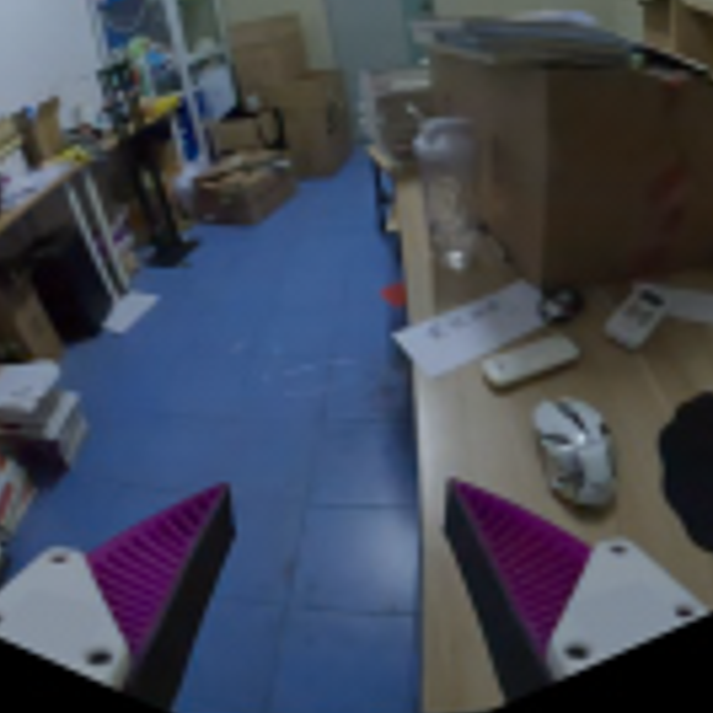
Looking through the camera, the mouse near [576, 447] is about 0.380 m away.
Looking through the camera, the point at [77, 581] is about 0.083 m away.
Looking through the camera, the desk near [479, 447] is about 0.448 m away.
Looking through the camera, the point at [297, 345] is about 1.763 m away.
Looking through the camera, the point at [683, 560] is about 0.304 m away.
Looking through the camera, the point at [458, 603] is about 0.333 m away.
Comparing the point at [361, 184] with the point at [603, 142], the nearer to the camera is the point at [603, 142].
Between the desk near [479, 447] and the point at [603, 142], the distance is 0.386 m.
